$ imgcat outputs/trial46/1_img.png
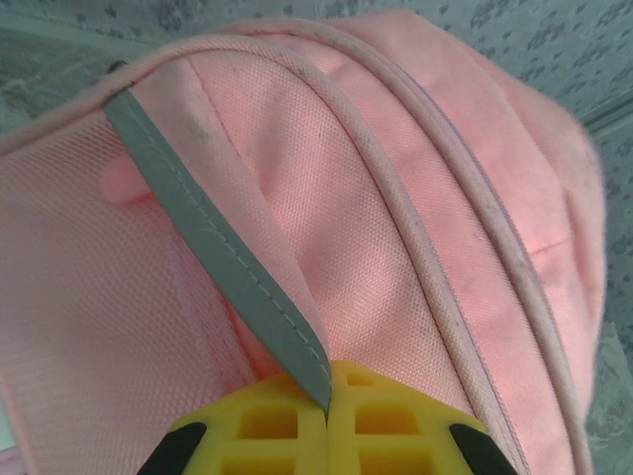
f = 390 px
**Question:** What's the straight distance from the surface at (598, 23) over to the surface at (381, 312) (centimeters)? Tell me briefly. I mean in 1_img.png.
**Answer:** It comes to 63.5 cm.

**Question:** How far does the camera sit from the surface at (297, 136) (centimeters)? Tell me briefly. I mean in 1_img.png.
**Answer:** I'd say 10.1 cm.

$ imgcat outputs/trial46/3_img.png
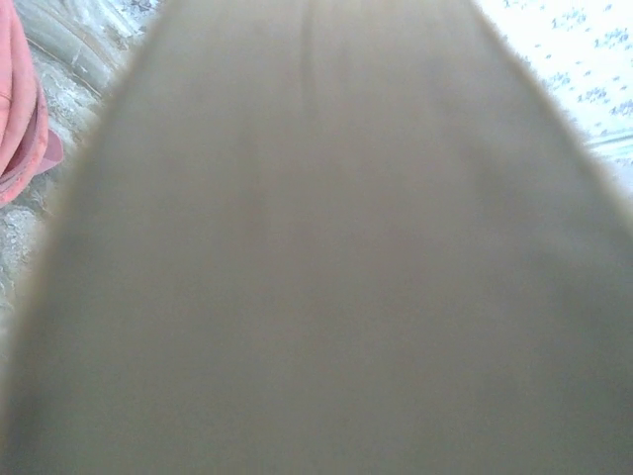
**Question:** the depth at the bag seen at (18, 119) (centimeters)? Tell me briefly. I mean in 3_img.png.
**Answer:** About 26.3 cm from the camera.

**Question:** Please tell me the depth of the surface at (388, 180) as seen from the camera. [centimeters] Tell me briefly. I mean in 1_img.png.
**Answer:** 10.0 cm, roughly.

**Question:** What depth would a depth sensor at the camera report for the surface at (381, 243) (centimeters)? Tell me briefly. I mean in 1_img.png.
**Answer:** Approximately 10.0 cm.

